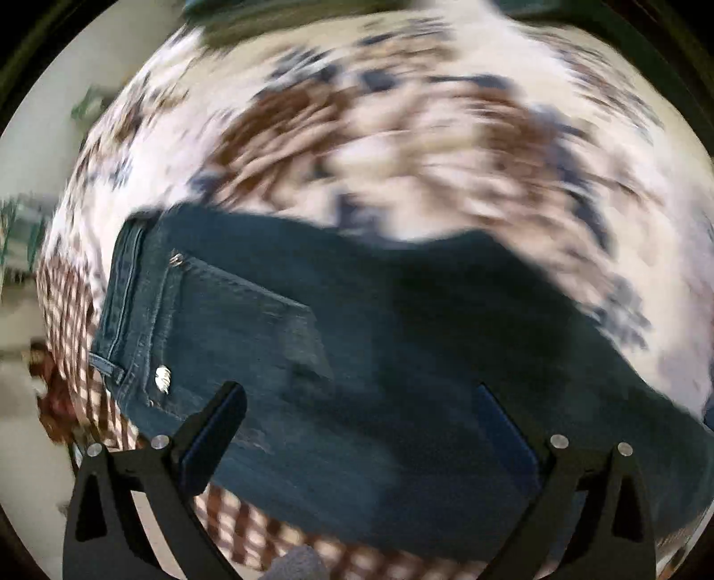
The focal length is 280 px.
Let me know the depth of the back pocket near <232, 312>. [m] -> approximately 0.210 m
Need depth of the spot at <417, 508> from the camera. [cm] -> approximately 16.0 cm
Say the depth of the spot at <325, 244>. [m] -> approximately 0.209 m
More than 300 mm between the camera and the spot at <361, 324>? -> no
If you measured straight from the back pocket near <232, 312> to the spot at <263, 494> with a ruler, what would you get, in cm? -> approximately 16.3 cm
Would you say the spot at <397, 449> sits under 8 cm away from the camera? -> no
